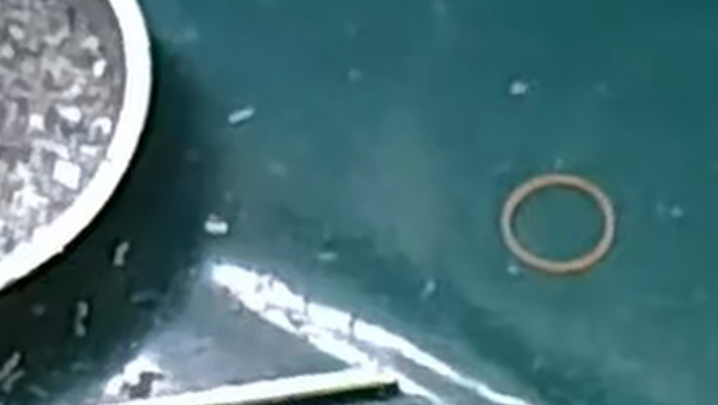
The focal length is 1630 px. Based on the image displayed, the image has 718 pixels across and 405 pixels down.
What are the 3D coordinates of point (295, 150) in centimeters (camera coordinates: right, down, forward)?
(-1.8, -1.5, 47.2)

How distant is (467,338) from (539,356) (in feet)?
0.066

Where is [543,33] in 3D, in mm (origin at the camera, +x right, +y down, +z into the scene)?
(54, -49, 476)

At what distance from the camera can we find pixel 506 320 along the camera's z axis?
44.0 cm

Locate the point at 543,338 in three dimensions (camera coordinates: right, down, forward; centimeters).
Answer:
(5.0, 3.7, 43.7)

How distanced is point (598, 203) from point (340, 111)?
8.0 centimetres

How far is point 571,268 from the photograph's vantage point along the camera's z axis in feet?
1.457

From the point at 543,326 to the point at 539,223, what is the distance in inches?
1.19

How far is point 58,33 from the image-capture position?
48.6cm

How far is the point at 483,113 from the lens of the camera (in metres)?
0.469

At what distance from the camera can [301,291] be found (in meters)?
0.451

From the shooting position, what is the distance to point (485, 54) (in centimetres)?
47.7

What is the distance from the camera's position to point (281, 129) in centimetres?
47.6

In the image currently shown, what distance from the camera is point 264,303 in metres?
0.450

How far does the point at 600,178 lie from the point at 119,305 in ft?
0.455

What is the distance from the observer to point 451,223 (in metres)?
0.455

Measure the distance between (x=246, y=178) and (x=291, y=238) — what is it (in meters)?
0.023

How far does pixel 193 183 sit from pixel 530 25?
0.108 m
